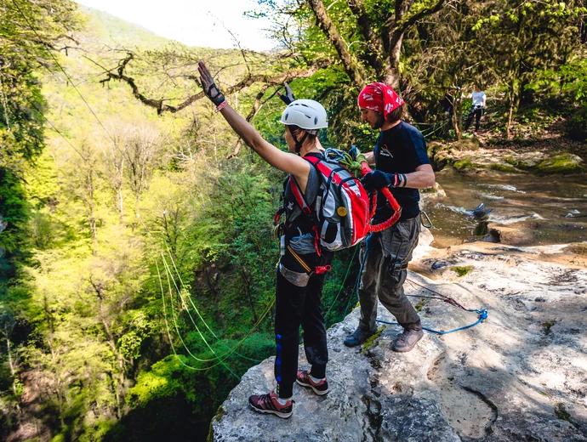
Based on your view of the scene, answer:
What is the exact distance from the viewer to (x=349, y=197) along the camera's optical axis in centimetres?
213

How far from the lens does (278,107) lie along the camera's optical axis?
10.4m

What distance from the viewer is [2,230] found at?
84.2ft

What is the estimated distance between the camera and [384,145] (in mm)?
2713

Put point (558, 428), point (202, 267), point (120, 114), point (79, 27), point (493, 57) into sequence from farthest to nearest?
point (120, 114) → point (202, 267) → point (79, 27) → point (493, 57) → point (558, 428)

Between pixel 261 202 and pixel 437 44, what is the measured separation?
8.51 metres

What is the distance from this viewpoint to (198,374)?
18188mm

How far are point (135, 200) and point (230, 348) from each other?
17711mm

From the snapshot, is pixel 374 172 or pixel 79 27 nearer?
pixel 374 172

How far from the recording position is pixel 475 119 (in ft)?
45.0

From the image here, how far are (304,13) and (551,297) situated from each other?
27.7ft

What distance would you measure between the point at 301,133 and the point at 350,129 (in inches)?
343

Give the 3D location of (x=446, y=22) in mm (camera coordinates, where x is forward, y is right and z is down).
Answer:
(10922, 4867, -6331)

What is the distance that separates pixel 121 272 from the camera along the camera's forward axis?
19.8m

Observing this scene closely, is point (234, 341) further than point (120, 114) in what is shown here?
No

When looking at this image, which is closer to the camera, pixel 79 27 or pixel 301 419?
pixel 301 419

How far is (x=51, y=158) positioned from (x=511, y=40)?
3134 cm

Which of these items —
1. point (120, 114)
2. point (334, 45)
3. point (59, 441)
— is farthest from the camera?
point (120, 114)

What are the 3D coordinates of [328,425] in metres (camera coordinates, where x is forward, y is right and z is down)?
(2.46, 0.25, 1.47)

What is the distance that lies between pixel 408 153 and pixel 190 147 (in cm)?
2656

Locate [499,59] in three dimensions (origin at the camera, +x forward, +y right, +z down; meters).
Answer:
(11.79, 7.10, -5.55)

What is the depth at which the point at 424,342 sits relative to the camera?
3252 mm

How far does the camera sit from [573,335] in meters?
3.32
